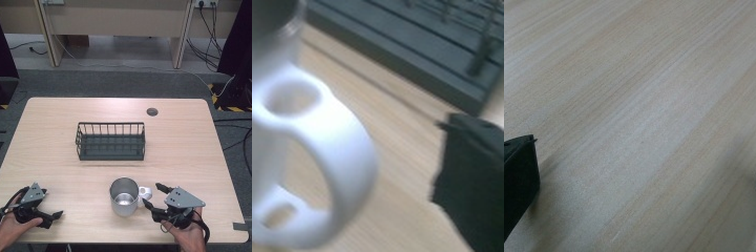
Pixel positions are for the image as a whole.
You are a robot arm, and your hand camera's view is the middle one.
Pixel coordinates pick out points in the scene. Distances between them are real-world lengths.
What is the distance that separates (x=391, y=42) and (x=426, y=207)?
13.2 centimetres

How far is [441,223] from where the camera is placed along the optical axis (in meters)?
0.208

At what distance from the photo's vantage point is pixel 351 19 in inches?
12.14

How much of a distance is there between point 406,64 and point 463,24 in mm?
55

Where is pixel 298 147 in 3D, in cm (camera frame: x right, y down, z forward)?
(-4.5, 1.2, 22.2)

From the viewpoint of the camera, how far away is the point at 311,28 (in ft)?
1.045

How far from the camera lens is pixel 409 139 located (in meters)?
0.247

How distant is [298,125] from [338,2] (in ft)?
0.748

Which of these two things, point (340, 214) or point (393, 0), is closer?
point (340, 214)

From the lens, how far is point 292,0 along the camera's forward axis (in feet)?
0.462

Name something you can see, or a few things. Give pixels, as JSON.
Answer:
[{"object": "mug handle", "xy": [318, 166]}]

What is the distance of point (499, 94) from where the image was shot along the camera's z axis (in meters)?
0.301

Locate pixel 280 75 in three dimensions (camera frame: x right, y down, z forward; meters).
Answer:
(-0.031, -0.016, 0.123)

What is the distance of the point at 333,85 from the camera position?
27.0cm

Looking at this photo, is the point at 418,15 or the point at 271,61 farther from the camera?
the point at 418,15

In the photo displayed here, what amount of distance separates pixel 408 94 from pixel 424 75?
0.056 feet

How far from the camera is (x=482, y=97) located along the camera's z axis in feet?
0.877

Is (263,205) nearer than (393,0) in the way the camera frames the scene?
Yes
